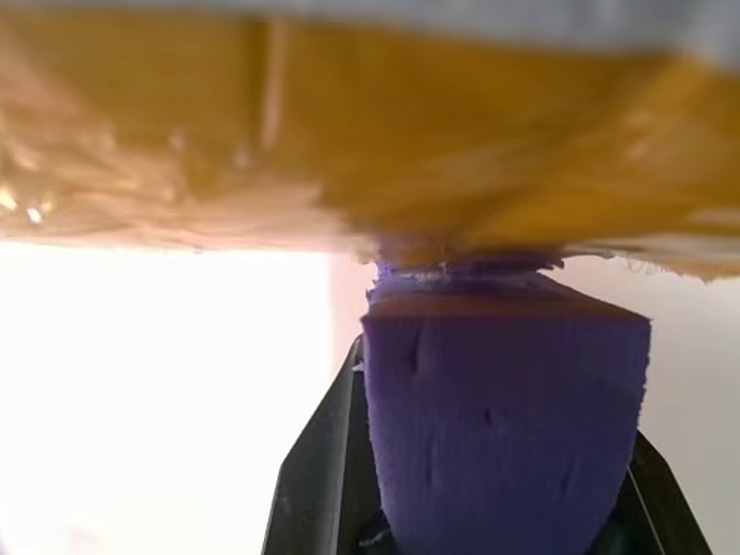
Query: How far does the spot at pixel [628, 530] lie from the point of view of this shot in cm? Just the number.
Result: 6.1
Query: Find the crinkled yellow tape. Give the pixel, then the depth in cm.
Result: [367, 136], 5.3 centimeters
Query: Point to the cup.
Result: Cup not visible
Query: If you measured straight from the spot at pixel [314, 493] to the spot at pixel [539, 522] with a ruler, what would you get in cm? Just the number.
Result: 2.3
